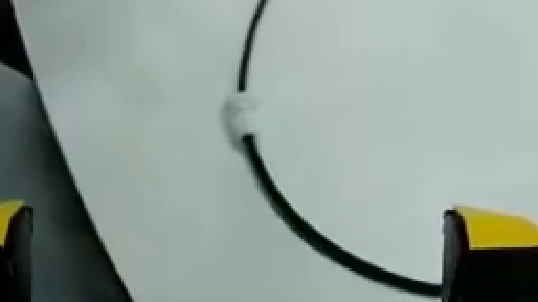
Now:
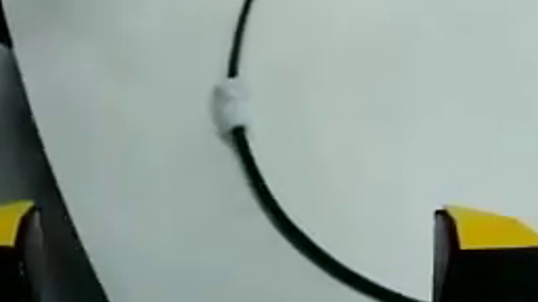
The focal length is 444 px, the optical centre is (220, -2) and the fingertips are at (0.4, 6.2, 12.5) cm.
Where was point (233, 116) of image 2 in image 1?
[244, 126]
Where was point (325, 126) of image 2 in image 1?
[330, 132]
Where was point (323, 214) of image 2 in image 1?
[332, 212]
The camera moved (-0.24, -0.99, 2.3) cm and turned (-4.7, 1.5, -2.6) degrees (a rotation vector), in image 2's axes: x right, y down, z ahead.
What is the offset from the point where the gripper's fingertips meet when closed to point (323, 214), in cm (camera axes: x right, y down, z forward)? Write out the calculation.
Same point in image 1: (332, 212)
Lens distortion: significant, but it mostly cancels in the depth
With the camera's turn undone = (332, 212) rotated by (4.7, -1.5, 2.6) degrees = (307, 172)
Disparity in y = 172 - 214 = -42 px
Pixels from centre = 172 - (-2) = 174 px
Depth = (focal length * move down - pixels from centre * move ahead) / disparity = (444 * (-0.99) - 174 * 2.3) / (-42) = (-439.56 - 400.2) / (-42) = -839.76 / (-42) = 20.0 cm
Right of the camera ~ 5.2 cm
Down from the camera ~ 10.9 cm
From the fingertips = (right, down, depth) - fingertips = (5.2, 10.9, 20.0) - (0.4, 6.2, 12.5) = (4.8, 4.7, 7.5) cm
Would closing now pinch that exact spot? no
